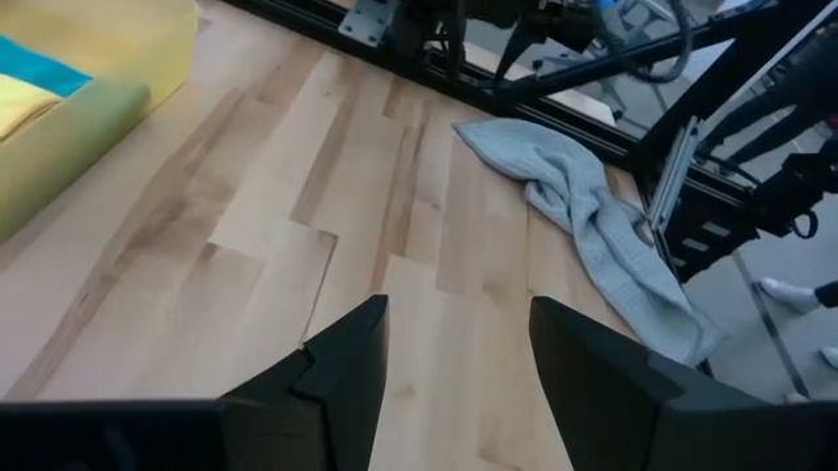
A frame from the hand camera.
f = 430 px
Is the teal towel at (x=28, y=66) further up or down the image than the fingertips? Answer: In the image, the teal towel at (x=28, y=66) appears further up.
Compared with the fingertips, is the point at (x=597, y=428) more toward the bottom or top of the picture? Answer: The point at (x=597, y=428) is closer to the bottom edge than the fingertips.
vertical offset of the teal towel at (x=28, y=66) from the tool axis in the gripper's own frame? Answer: Approximately 7.1 cm up.
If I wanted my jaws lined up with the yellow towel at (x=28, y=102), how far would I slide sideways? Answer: About 25.7 cm left.
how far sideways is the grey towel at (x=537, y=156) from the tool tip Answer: I'd say 11.5 cm right.
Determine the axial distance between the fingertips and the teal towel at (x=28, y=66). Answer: Around 24.7 cm forward.
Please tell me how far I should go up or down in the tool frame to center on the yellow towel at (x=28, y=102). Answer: About 4.6 cm up.
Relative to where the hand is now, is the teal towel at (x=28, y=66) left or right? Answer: left
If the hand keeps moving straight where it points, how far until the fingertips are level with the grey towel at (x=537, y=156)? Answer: Looks like 37.6 cm.
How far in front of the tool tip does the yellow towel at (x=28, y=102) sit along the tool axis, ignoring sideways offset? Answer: That'd be 17.8 cm.
